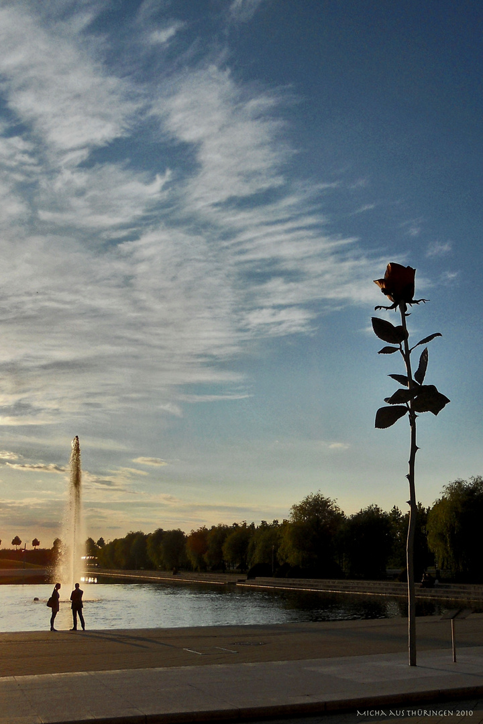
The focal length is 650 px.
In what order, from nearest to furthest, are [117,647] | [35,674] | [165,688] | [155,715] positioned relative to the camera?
[155,715] < [165,688] < [35,674] < [117,647]

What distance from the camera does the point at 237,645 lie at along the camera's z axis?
64.1 feet

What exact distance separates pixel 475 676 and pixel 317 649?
612cm

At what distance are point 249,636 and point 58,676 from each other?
10022mm

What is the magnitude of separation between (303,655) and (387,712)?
268 inches

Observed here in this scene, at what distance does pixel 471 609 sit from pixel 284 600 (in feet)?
148

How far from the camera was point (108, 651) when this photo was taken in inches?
739

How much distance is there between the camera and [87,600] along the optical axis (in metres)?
62.1

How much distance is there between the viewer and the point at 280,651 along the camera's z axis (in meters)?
18.4

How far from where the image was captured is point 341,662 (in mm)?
15805

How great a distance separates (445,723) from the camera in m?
10.1

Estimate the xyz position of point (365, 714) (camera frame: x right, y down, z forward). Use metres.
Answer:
(2.12, 6.01, 10.98)

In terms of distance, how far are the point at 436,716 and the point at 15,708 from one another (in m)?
6.91

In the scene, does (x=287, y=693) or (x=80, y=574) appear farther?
(x=80, y=574)

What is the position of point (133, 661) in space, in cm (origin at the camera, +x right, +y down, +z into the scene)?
(-275, 767, 1648)

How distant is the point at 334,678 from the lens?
13.4 m

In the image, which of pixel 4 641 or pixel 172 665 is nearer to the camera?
pixel 172 665

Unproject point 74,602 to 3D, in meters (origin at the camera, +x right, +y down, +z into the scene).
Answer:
(-7.06, 10.14, 27.22)

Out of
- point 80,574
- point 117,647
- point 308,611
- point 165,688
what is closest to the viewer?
point 165,688

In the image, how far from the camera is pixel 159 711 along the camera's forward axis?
10406mm

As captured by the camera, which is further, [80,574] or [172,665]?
[80,574]

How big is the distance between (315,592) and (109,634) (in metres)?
46.6

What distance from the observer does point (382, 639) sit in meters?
21.2
